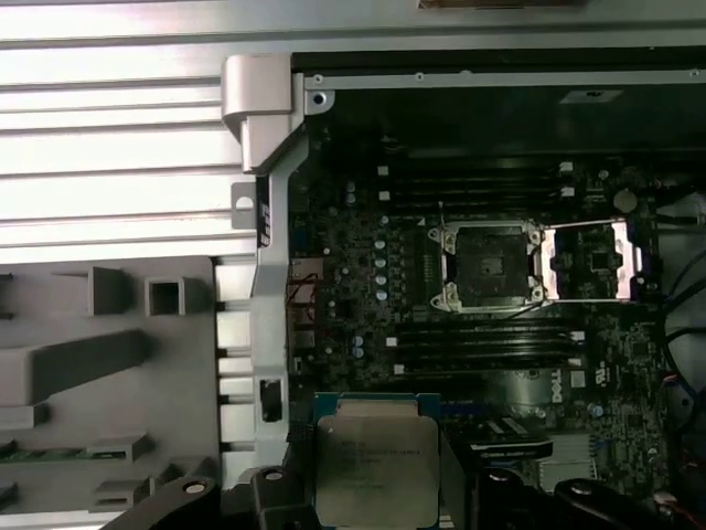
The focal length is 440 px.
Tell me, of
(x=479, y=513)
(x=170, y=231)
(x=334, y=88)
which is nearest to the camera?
(x=479, y=513)

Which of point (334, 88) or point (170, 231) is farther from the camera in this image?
point (170, 231)

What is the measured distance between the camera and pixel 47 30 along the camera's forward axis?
0.386 meters

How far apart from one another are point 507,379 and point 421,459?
231 mm

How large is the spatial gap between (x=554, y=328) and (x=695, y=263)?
14.3cm

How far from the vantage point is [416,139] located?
319mm

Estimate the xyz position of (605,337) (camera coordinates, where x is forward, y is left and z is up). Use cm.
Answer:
(35.9, -21.0, -5.6)

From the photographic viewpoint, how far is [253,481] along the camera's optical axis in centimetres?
10.7

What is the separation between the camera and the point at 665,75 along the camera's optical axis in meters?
0.216

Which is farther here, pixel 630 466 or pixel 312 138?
pixel 630 466

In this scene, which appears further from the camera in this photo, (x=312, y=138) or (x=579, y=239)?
(x=579, y=239)

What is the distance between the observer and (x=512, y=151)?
351mm

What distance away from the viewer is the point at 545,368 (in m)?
0.356

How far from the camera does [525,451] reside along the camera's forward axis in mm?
284

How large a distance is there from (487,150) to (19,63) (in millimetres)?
414

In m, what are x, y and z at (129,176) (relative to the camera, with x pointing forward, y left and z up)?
(0.381, 0.194, 0.082)

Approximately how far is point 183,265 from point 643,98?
1.132 feet

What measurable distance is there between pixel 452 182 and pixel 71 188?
12.98 inches

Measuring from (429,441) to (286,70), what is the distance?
0.583ft

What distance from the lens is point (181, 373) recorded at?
367mm

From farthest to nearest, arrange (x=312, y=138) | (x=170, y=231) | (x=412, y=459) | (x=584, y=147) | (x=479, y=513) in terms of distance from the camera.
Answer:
(x=170, y=231) > (x=584, y=147) > (x=312, y=138) > (x=412, y=459) > (x=479, y=513)

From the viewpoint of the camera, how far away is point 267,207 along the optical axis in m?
0.225

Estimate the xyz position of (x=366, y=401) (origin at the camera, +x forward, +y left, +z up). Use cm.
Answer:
(15.7, -0.6, -4.7)
